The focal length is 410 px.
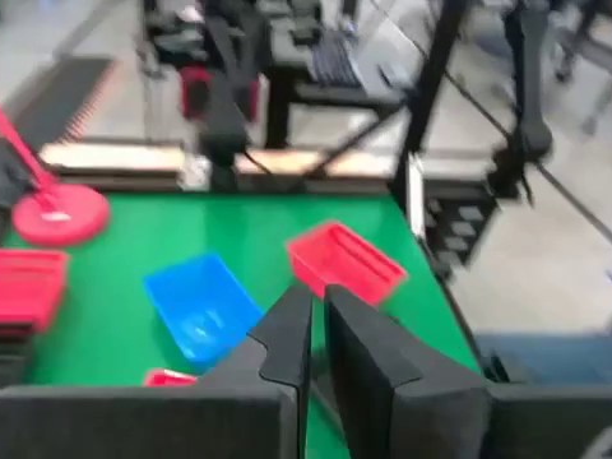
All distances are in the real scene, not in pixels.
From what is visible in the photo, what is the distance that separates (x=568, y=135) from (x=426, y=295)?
119.38 inches

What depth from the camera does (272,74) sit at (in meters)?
1.012

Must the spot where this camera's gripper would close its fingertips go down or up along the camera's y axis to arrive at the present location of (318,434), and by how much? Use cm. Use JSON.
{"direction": "down", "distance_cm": 21.8}

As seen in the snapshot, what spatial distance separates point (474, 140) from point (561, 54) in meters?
1.251

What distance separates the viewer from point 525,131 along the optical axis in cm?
81.2

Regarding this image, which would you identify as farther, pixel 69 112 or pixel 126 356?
pixel 69 112

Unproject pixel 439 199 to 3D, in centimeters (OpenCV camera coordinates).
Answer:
(28.5, -6.4, 90.9)

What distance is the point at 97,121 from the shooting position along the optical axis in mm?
2472

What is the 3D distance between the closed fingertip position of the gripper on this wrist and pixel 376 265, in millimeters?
561

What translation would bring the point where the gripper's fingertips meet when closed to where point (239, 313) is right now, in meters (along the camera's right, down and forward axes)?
(-0.099, 0.098, 0.471)

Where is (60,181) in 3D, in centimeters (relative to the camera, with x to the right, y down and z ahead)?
(-46.9, -9.2, 75.7)

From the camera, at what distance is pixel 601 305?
179.0cm

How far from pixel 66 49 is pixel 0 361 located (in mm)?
3662

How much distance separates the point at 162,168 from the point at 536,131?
73.2cm

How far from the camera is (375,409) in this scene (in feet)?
0.223

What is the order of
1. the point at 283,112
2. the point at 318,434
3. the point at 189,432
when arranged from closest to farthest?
the point at 189,432 → the point at 318,434 → the point at 283,112

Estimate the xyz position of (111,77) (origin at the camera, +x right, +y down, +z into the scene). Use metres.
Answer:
(-1.452, -1.137, 2.987)

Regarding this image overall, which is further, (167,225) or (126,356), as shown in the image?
(167,225)

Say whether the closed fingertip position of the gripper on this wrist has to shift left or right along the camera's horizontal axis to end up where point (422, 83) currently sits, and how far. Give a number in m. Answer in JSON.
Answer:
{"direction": "right", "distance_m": 0.198}

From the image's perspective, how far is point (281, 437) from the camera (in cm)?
4.1

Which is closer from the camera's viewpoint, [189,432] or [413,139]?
[189,432]

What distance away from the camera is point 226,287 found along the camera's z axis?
1.963ft

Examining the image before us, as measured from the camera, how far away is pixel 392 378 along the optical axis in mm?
61

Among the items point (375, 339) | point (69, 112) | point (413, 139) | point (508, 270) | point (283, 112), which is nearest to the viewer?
point (375, 339)

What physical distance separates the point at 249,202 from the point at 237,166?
0.342ft

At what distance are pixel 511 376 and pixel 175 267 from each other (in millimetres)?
459

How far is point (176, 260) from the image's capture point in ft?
2.157
